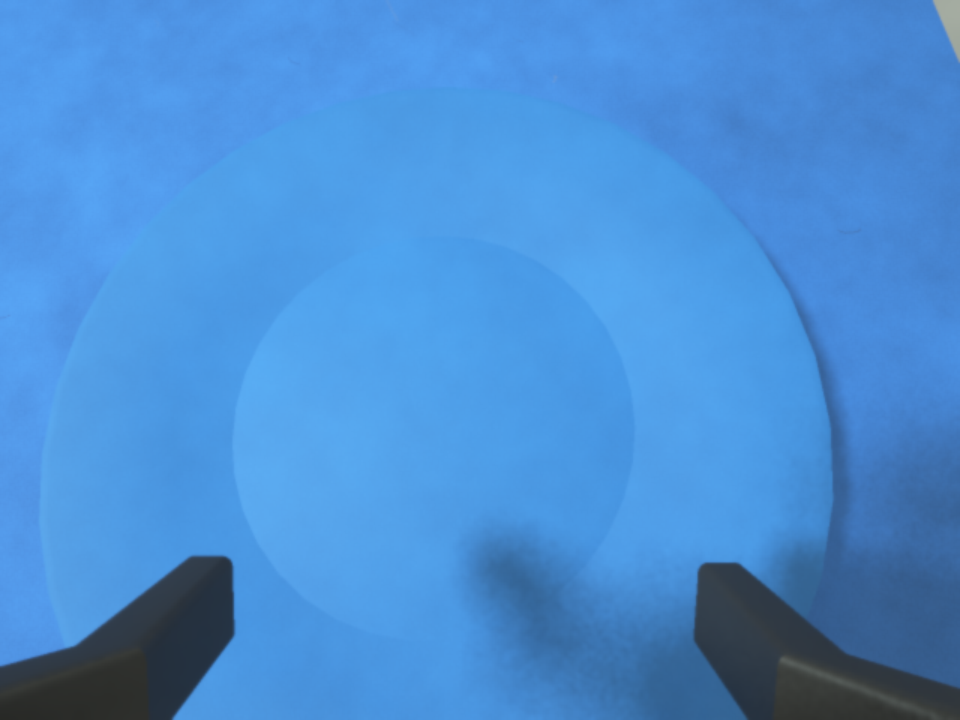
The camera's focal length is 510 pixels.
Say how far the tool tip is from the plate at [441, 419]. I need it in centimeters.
About 8.8 centimeters.
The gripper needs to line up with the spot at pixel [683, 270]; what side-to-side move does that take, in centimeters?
Approximately 7.6 centimeters right.
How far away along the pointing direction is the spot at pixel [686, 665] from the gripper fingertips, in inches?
Something like 1.6 inches.
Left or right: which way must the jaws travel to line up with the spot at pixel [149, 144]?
My answer: left.
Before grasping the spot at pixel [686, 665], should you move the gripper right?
Yes
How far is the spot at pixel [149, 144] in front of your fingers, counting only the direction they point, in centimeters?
About 14.7 centimeters, forward only.
